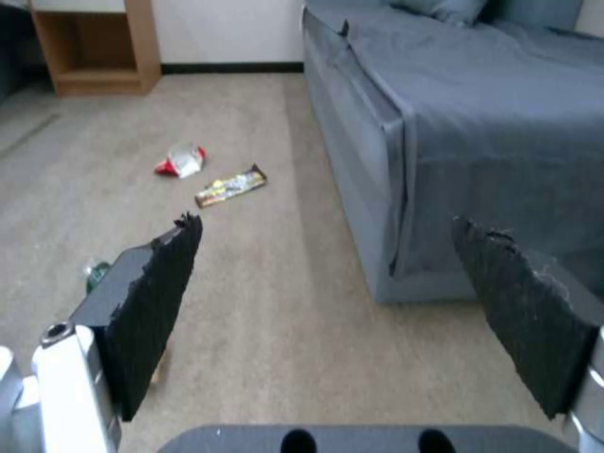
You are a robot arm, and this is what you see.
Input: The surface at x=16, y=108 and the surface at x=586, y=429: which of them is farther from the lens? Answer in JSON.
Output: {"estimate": "surface at x=16, y=108"}
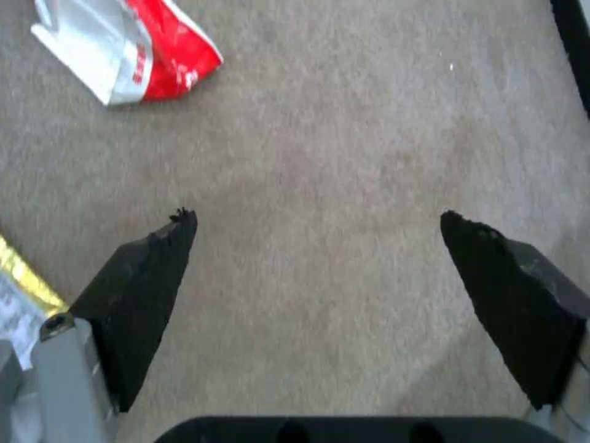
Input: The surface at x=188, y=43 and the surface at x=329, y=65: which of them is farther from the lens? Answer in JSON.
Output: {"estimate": "surface at x=329, y=65"}
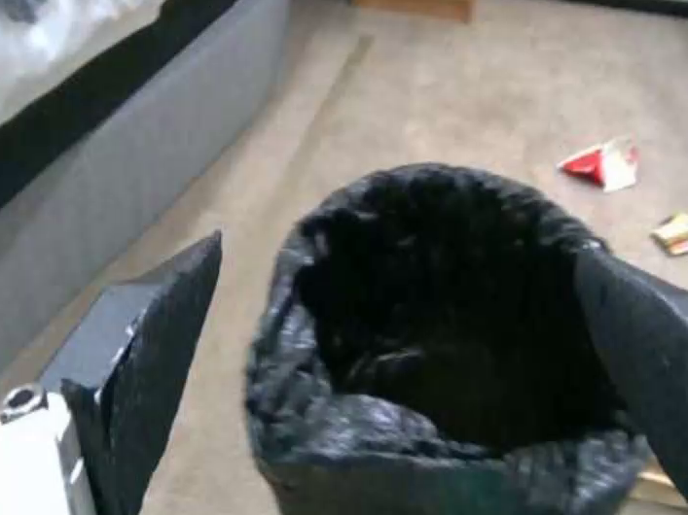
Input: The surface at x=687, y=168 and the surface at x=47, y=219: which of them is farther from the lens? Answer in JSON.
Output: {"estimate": "surface at x=687, y=168"}
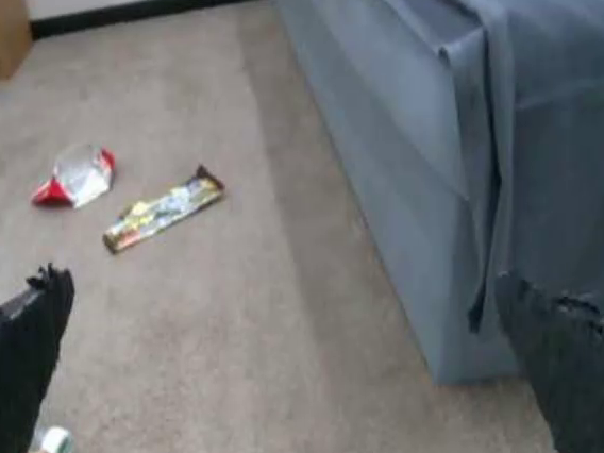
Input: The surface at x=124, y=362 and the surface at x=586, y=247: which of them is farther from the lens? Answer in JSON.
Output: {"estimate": "surface at x=124, y=362"}
